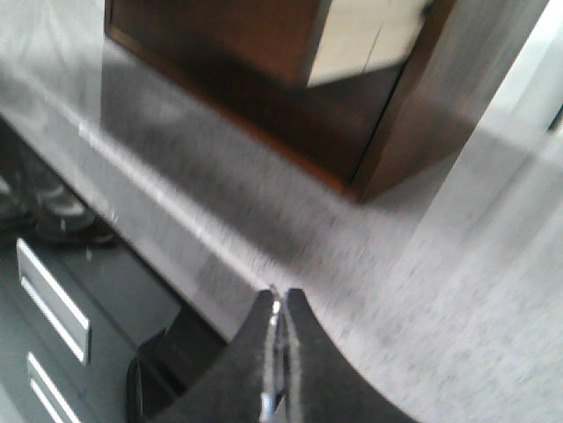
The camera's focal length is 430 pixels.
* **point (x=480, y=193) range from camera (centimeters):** 42
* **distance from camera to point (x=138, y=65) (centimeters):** 43
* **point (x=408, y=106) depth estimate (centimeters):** 29
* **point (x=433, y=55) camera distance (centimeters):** 27
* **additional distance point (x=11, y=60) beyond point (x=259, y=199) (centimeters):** 6
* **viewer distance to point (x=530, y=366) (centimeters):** 24
